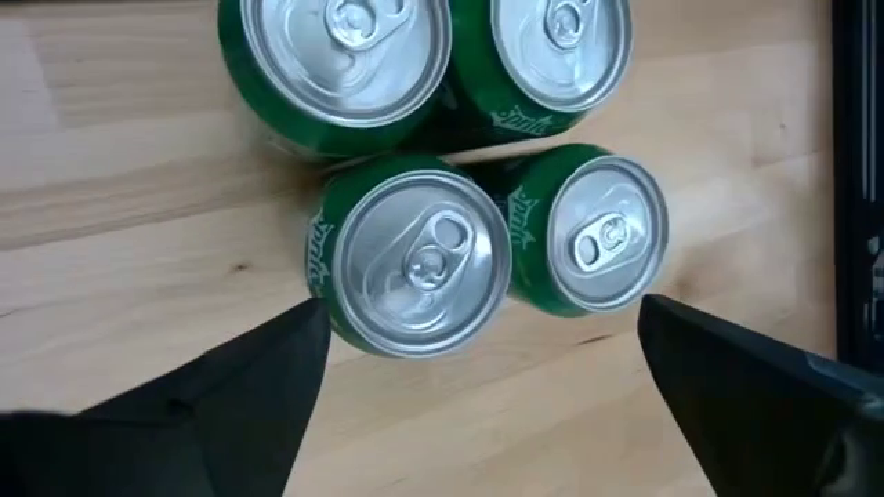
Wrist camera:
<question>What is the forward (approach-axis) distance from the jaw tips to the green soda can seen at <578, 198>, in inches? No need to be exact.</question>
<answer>Something like 2 in.</answer>
